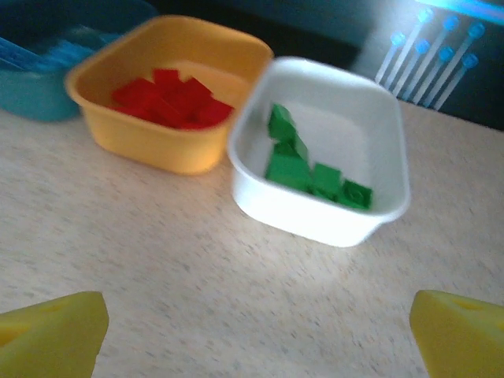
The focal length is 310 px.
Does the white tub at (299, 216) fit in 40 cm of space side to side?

yes

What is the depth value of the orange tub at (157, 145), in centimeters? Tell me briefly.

Around 27.9 cm.

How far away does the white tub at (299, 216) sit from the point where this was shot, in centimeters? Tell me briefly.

It's roughly 25.9 cm from the lens.

